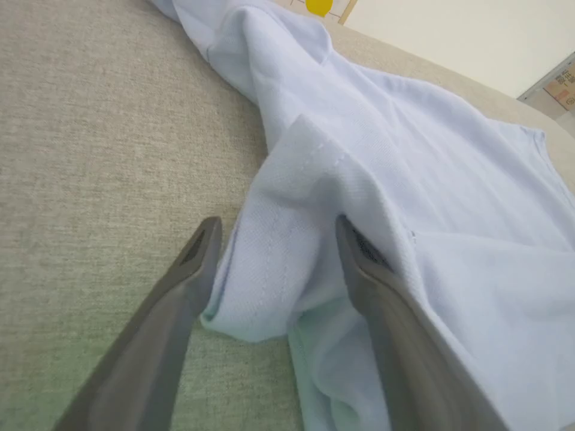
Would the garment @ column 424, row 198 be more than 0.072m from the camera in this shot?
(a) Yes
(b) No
a
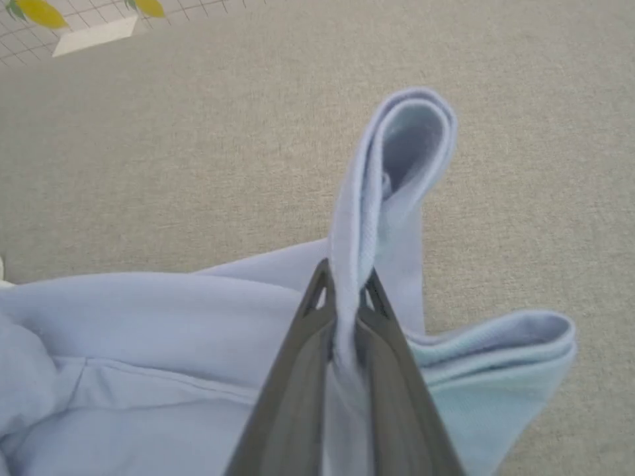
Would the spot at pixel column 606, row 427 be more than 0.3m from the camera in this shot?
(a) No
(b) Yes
a
